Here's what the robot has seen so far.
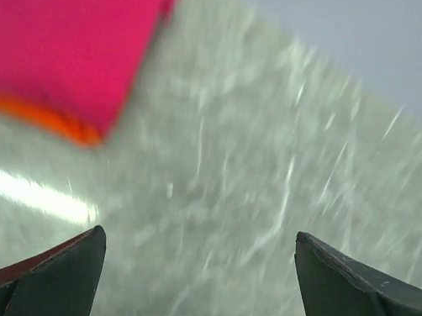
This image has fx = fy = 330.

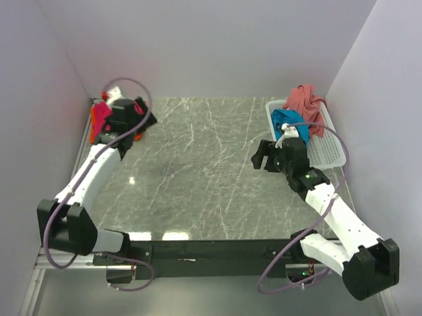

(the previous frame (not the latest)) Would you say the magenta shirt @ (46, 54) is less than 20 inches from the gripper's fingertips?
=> yes
